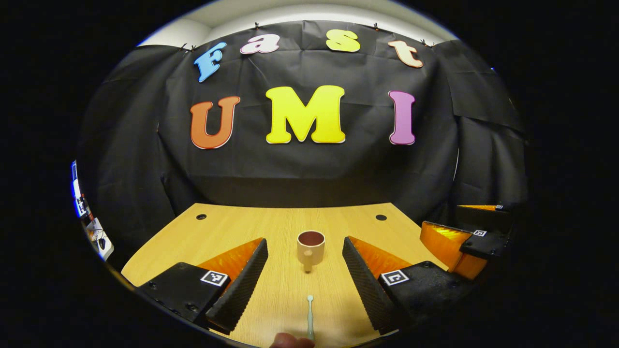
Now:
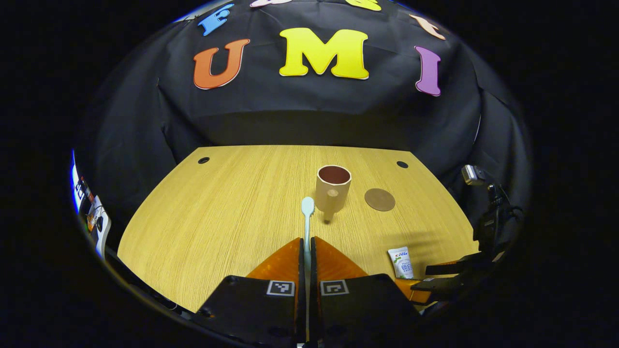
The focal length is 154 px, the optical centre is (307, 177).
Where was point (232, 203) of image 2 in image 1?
hidden
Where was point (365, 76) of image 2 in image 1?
[342, 139]
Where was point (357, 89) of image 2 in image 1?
[335, 153]
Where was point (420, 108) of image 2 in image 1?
[395, 161]
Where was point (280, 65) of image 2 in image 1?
[266, 131]
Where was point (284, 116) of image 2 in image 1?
[272, 182]
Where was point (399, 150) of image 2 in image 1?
[379, 203]
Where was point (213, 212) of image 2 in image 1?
hidden
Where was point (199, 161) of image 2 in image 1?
[197, 217]
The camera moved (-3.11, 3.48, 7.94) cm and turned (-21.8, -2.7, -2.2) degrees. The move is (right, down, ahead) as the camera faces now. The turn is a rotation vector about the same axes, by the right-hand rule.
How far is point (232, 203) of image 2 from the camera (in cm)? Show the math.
Match in image 1: hidden, so can't triangulate
Estimated depth: about 34.4 cm
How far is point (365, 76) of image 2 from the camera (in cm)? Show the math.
Match in image 1: (342, 139)
Lens distortion: too large to triangulate
Estimated depth: about 42.6 cm
